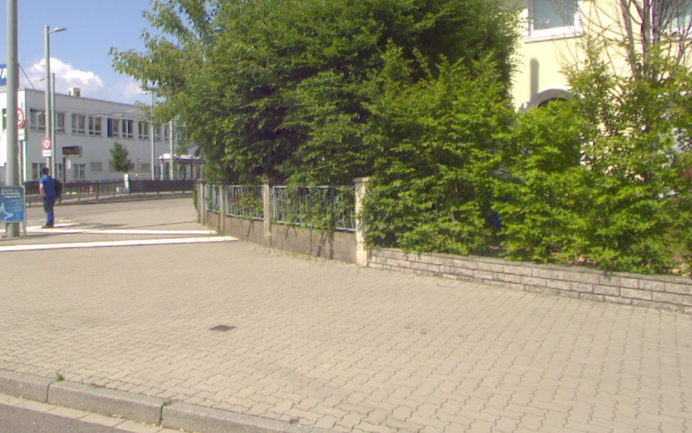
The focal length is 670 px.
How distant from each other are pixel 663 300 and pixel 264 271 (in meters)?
4.86

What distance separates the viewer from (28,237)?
1530cm

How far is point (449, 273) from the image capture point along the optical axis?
857 centimetres

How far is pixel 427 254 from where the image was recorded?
8.84m

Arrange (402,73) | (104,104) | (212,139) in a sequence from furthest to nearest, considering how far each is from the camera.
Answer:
(104,104)
(212,139)
(402,73)

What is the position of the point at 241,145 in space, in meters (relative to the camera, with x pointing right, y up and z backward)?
(-2.03, 1.34, -12.88)

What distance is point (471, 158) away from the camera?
8.38 m

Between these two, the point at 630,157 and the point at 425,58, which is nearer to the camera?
the point at 630,157

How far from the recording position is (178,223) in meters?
19.3

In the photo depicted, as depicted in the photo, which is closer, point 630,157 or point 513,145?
point 630,157

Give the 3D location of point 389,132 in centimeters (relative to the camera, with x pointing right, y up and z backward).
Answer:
(57, 111, -928)

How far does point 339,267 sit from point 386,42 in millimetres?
3244

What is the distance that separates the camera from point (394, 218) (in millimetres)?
9541

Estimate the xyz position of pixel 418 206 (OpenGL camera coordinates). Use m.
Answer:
(0.94, 0.13, -9.07)

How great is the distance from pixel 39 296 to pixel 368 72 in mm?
5352

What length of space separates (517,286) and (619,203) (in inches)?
53.4

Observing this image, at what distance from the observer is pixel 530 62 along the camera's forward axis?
1761 cm

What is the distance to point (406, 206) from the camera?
9.12 meters

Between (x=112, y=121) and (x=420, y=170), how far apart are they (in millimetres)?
70524

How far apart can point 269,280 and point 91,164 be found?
2640 inches

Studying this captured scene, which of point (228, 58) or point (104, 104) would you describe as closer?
point (228, 58)

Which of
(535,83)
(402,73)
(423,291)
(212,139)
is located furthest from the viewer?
(535,83)

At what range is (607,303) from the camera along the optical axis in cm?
709
